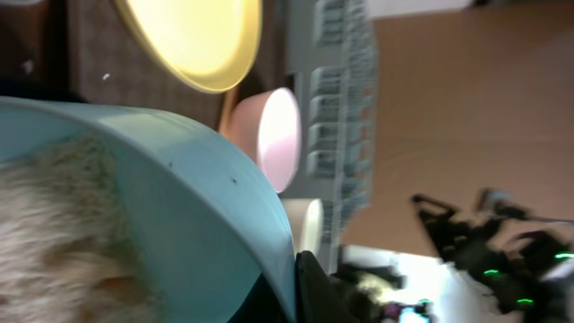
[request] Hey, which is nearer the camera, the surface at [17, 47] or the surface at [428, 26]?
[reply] the surface at [17, 47]
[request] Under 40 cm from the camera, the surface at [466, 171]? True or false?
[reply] false
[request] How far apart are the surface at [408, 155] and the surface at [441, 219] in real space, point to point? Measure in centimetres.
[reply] roughly 59.5 cm
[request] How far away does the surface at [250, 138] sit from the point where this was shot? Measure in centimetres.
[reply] roughly 28.7 cm
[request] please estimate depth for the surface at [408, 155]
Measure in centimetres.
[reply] roughly 98.0 cm
